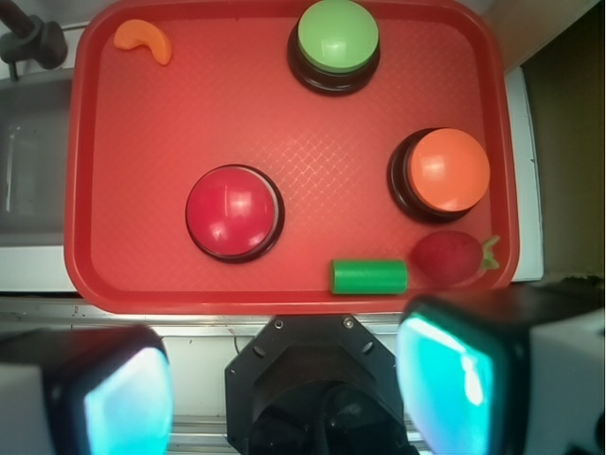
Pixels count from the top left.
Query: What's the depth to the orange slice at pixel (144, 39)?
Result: Its depth is about 11.0 in.
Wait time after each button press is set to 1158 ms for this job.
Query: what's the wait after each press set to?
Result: 1158 ms
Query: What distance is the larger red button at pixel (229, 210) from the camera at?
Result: Approximately 9.7 in.
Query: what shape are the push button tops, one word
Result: Round
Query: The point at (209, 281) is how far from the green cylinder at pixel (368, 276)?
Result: approx 5.5 in
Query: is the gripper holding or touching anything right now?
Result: No, the gripper looks empty and isn't touching any of the objects.
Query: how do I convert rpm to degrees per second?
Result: Multiply the rpm by 6 to get degrees per second.
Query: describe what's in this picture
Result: A red tray seen from above holds three push buttons, a green cylinder, a red toy fruit or vegetable and a small curved orange piece, with the gripper at the bottom edge.
